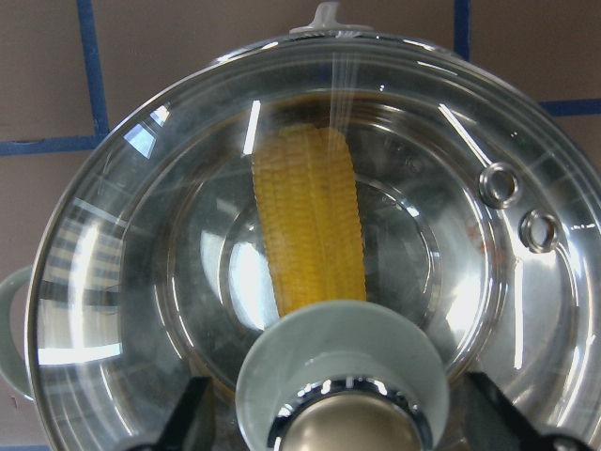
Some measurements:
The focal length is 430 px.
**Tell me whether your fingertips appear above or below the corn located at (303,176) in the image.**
below

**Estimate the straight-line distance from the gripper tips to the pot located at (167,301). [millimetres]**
115 mm

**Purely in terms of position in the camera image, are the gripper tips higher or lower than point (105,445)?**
higher

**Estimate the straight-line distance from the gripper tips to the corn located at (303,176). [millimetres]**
92 mm

